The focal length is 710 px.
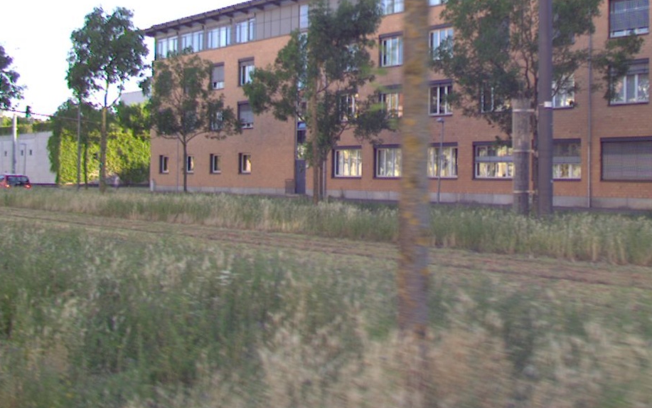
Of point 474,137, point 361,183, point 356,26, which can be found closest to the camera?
point 356,26

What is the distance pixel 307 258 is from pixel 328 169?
34.0 meters

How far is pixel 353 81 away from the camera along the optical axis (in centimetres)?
3878

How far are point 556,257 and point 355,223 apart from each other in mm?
5324

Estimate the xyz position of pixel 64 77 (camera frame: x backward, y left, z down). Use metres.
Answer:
(-30.18, 10.73, -5.09)

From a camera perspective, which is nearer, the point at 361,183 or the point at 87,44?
the point at 87,44

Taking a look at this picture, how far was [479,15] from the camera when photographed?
25742 millimetres

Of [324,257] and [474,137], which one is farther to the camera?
[474,137]

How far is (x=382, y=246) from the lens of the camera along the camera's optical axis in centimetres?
1477

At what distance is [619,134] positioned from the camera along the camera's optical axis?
3212 centimetres

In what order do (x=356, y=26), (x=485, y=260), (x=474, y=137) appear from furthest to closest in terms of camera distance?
(x=474, y=137)
(x=356, y=26)
(x=485, y=260)

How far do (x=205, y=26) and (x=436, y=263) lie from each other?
161 ft

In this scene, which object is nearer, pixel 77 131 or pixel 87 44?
pixel 87 44

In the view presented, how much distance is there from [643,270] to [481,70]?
1976 centimetres

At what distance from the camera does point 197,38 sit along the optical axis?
5826cm

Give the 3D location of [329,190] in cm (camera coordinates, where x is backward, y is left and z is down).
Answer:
(-4667, -29, -86)

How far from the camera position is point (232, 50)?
2140 inches

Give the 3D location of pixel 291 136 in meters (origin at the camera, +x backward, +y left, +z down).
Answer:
(-49.35, 2.30, -4.56)

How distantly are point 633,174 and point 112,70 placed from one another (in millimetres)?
23564

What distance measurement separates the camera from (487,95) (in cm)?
2729

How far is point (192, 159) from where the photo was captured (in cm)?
5827

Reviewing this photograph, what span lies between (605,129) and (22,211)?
25.6 m

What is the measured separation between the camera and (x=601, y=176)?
108 feet
